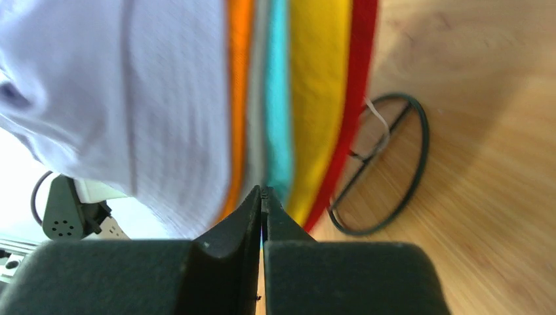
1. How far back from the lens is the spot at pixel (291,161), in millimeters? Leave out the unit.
154
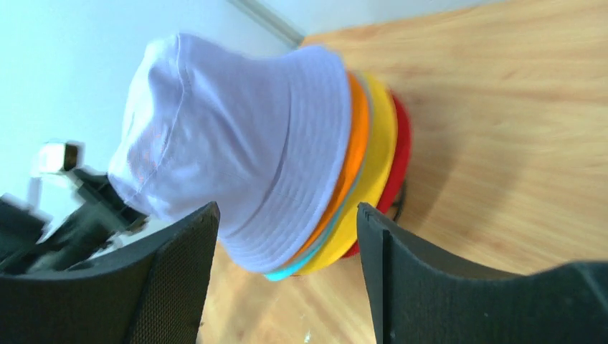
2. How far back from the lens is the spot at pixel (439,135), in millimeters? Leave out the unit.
354
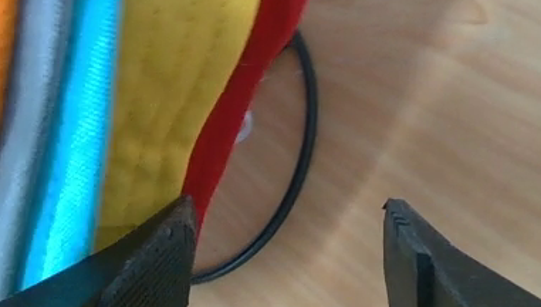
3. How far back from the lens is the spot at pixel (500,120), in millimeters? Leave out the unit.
209
